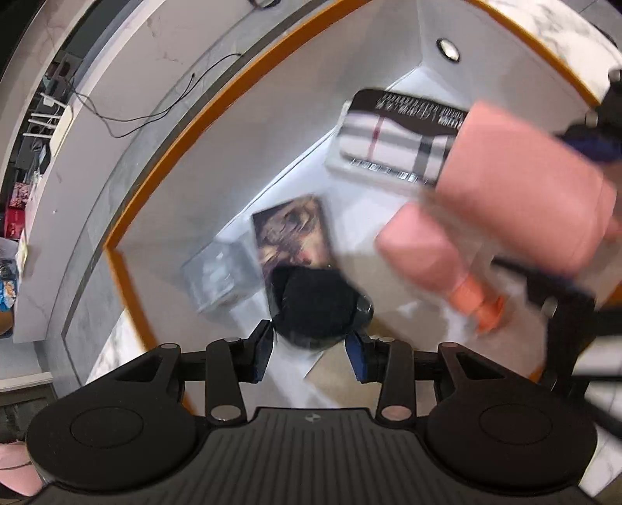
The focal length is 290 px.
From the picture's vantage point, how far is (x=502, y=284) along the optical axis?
16.6 centimetres

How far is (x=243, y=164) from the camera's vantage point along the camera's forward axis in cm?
20.7

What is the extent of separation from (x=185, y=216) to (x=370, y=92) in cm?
16.5

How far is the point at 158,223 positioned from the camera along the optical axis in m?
0.200

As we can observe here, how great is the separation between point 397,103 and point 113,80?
41.31 inches

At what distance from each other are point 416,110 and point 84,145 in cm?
119.1

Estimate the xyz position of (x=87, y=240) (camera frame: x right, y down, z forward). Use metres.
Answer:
(-1.058, -0.086, 1.064)

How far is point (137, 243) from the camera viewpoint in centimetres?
19.6

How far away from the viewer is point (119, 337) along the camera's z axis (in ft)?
1.057

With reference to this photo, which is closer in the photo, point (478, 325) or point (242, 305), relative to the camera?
point (478, 325)

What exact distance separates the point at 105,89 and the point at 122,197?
0.438 metres

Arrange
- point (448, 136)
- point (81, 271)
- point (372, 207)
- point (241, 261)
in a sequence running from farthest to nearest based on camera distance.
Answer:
point (81, 271) > point (241, 261) > point (372, 207) > point (448, 136)

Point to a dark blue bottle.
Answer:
(317, 305)

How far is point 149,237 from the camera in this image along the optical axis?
7.99 inches

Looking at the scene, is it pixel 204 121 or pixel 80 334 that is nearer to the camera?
pixel 204 121

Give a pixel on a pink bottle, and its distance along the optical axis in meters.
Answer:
(432, 253), 0.152 meters

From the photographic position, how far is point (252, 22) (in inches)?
30.03

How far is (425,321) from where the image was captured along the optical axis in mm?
187

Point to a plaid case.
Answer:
(393, 136)

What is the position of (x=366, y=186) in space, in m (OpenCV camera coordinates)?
(0.040, -0.053, 0.205)
